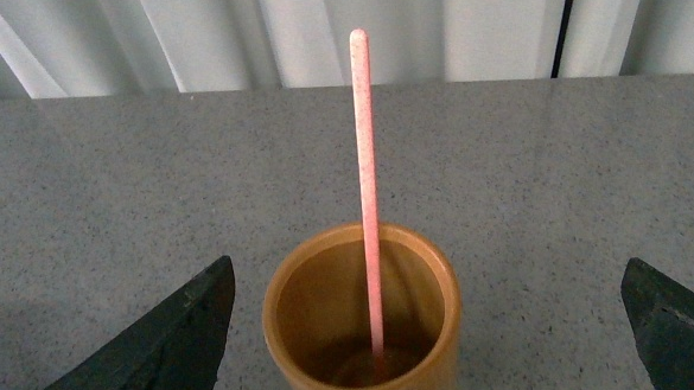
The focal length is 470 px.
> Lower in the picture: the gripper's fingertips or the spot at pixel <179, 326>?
The spot at pixel <179, 326>.
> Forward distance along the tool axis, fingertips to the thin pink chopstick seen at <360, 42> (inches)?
About 4.2 inches.
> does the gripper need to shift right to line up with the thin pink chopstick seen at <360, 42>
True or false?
False.
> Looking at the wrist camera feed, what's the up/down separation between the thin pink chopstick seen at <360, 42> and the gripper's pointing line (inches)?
Up 0.8 inches.
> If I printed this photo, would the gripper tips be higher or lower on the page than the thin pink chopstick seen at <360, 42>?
Lower.
